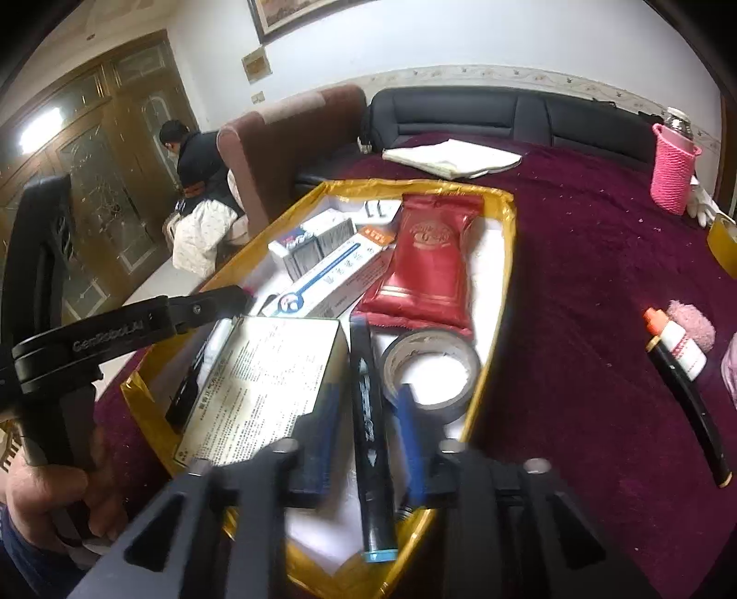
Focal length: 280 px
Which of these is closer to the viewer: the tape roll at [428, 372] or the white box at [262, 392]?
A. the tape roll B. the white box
B

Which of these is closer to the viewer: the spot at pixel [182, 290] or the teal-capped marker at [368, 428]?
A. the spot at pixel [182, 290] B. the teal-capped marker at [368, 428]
B

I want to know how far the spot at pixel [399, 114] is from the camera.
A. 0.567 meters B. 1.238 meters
B

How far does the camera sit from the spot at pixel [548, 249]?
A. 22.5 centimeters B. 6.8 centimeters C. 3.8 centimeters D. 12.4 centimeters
A

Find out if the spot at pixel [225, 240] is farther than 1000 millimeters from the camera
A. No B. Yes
B

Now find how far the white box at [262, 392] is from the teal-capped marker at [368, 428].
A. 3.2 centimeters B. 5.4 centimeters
B

